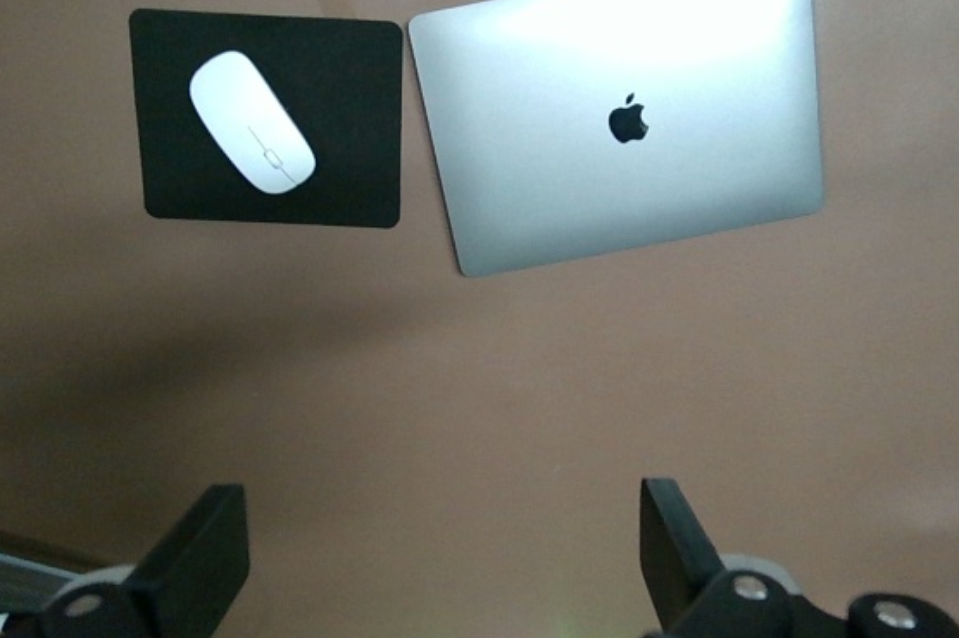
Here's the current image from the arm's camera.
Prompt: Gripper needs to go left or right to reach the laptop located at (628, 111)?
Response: right

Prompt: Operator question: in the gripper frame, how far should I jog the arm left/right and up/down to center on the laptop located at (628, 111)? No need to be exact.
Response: right: 12 cm, up: 13 cm

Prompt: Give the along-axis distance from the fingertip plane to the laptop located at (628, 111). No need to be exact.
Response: 37 cm

